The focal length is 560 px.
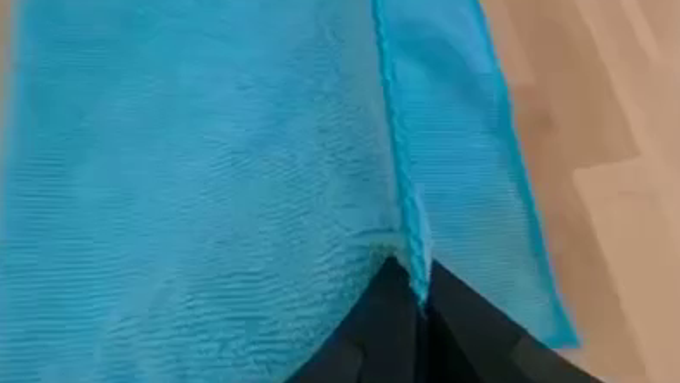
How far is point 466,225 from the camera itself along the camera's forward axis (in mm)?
239

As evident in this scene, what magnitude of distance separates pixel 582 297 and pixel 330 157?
128 mm

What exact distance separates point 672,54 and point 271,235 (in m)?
0.256

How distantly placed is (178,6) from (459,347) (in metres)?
0.217

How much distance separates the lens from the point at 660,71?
30.4cm

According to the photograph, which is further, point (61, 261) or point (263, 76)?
point (263, 76)

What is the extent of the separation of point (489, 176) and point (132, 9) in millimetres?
170

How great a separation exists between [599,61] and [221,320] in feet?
0.777

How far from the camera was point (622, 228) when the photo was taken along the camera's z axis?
0.855ft

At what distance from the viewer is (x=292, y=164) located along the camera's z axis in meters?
0.222

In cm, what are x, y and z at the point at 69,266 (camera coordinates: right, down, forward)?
(-9.3, 2.6, 19.8)

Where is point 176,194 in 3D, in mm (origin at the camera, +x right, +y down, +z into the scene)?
(-61, 1, 213)

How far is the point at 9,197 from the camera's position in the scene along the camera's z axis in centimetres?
20.3

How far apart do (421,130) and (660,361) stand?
147mm

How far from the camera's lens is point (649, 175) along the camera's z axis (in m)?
0.276

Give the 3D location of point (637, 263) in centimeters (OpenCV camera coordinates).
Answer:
(14.0, 3.4, 25.6)

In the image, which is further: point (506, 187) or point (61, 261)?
point (506, 187)

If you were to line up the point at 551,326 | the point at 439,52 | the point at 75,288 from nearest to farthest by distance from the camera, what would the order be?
the point at 75,288 → the point at 551,326 → the point at 439,52

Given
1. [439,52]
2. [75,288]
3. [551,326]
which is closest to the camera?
[75,288]

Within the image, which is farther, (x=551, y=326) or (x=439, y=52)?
(x=439, y=52)

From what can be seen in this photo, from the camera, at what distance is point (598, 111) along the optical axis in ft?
0.928

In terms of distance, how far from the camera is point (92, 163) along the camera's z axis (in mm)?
212

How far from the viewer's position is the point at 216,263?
0.205 metres
